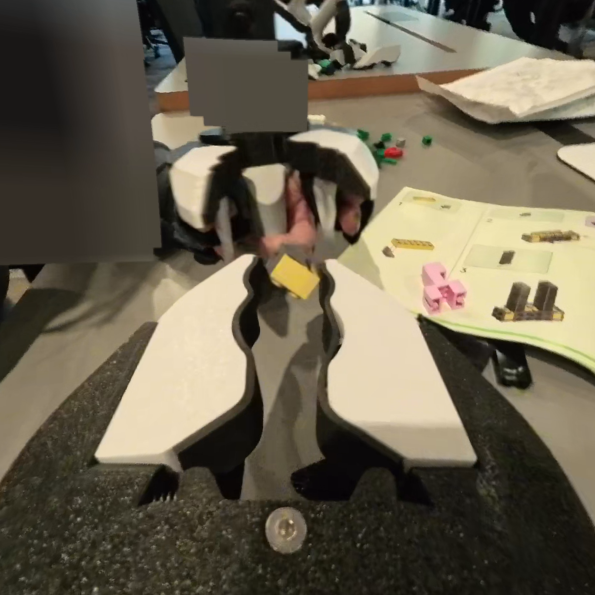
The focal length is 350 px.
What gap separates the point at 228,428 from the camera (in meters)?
0.07

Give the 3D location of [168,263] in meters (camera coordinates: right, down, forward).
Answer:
(-0.113, -0.030, 0.303)

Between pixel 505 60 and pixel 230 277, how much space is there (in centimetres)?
80.6

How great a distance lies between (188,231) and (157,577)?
19.8cm

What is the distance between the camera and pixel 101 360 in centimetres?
23.1

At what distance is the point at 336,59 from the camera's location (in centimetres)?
64.8

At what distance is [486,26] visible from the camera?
3.47 metres

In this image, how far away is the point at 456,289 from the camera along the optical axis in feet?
0.77

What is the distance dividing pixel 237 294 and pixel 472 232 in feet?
0.90

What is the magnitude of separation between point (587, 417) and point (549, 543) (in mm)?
181

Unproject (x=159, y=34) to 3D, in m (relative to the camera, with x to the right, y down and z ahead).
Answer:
(-1.789, -3.386, 4.362)

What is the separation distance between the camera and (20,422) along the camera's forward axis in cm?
20.2

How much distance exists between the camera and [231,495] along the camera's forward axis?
6.73 inches

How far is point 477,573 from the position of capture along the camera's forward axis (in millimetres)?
47

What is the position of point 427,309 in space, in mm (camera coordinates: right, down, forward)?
(90, 8, 248)

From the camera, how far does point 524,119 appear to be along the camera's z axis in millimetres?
461

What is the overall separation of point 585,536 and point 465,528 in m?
0.02
